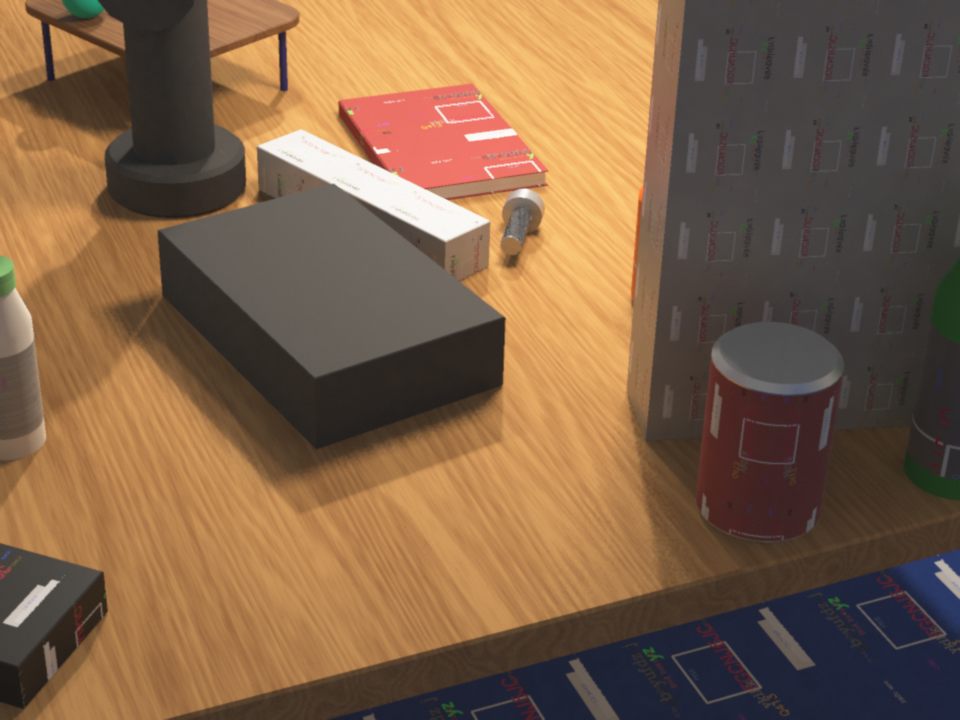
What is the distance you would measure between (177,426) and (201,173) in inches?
11.22

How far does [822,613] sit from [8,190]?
102.2 cm

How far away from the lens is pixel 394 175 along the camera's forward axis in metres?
1.361

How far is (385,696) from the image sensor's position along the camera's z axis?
975 millimetres

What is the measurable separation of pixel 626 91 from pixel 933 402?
0.595 meters

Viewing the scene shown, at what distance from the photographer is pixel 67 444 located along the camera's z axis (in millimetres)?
1124

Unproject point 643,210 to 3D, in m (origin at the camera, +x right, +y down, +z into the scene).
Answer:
(0.100, -0.091, 1.115)

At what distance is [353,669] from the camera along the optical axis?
959 mm

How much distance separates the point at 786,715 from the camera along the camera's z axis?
1854 mm

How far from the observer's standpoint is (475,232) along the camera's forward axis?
129.8cm

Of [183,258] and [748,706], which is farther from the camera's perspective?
[748,706]

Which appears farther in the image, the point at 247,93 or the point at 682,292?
the point at 247,93

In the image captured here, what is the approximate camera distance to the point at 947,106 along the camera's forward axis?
1.044 meters

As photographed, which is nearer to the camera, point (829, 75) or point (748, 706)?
point (829, 75)

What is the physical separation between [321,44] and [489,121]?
0.787ft

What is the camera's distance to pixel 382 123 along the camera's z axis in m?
1.495

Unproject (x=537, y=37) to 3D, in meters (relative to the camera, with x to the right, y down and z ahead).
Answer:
(0.053, -0.298, 1.692)
